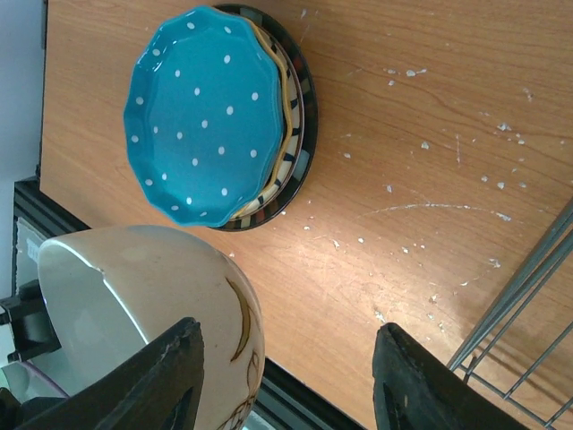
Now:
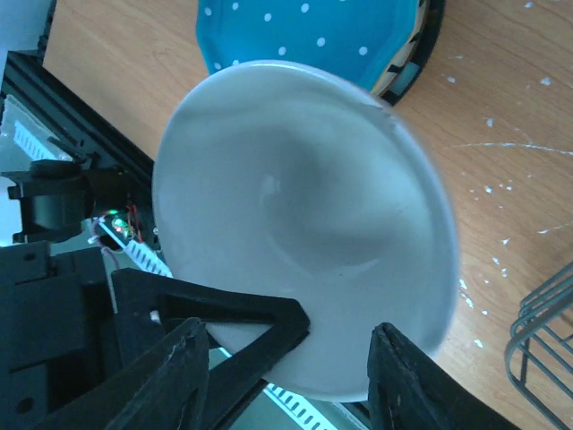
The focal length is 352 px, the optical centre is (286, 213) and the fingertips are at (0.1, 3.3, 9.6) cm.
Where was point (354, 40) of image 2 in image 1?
[245, 146]
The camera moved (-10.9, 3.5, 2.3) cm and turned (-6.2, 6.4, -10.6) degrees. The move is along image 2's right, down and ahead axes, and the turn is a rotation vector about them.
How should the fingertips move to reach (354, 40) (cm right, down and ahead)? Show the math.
Same point in image 1: (245, 146)
Lens distortion: small
Without the rotation = (245, 146) rotated by (6.2, -6.4, 10.6) degrees = (220, 94)
Shift in x = 220 - 354 = -134 px
Pixels from centre = 220 - 286 = -66 px
Depth = (focal length * move right - pixels from centre * move ahead) / shift = (352 * (-10.9) - (-66) * 2.3) / (-134) = (-3836.8 - (-151.8)) / (-134) = -3685 / (-134) = 27.5 cm
Right of the camera = (x - centre x) * depth / focal length = (354 - 286) * 27.5 / 352 = 5.3 cm
Down from the camera = (y - centre y) * depth / focal length = (40 - 213) * 27.5 / 352 = -13.5 cm
From the fingertips = (right, down, depth) - fingertips = (5.3, -13.5, 27.5) - (0.1, 3.3, 9.6) = (5.2, -16.8, 17.9) cm
Would the fingertips close on that exact spot? no
